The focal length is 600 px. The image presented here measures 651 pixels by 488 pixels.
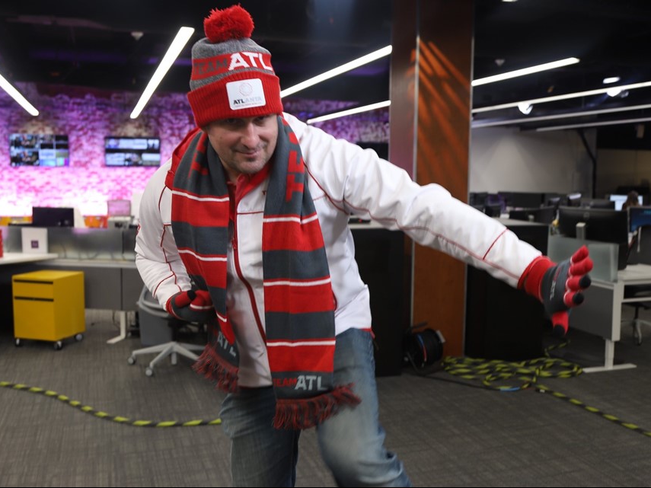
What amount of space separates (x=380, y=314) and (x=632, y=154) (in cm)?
1637

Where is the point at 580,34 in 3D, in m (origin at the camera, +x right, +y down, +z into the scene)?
(3.36, -2.75, 7.82)

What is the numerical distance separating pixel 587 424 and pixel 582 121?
41.9ft

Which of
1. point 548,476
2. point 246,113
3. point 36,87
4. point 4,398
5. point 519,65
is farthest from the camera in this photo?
point 36,87

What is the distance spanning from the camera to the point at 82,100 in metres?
12.3

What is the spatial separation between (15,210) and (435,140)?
10164mm

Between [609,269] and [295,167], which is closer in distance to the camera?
[295,167]

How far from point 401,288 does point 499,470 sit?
1712 mm

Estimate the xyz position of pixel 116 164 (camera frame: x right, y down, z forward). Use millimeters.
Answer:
(-4370, -1675, 12510)

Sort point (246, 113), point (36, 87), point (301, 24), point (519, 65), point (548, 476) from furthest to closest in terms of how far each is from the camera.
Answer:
point (36, 87) > point (519, 65) > point (301, 24) > point (548, 476) > point (246, 113)

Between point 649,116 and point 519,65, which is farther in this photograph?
point 649,116

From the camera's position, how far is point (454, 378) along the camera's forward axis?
442 centimetres

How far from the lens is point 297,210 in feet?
4.53

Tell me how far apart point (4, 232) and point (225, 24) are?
5.46 metres

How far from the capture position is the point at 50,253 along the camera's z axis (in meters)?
5.94

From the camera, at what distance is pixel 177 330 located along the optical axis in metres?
4.97

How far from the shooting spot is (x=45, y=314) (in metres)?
5.28

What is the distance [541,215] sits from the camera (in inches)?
276

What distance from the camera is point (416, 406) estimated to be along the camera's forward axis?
3.87 m

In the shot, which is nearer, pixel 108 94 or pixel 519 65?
pixel 519 65

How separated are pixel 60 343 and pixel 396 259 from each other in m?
3.12

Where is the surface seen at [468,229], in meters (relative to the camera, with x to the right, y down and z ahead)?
(0.29, -0.03, 1.22)

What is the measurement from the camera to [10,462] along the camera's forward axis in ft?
9.96
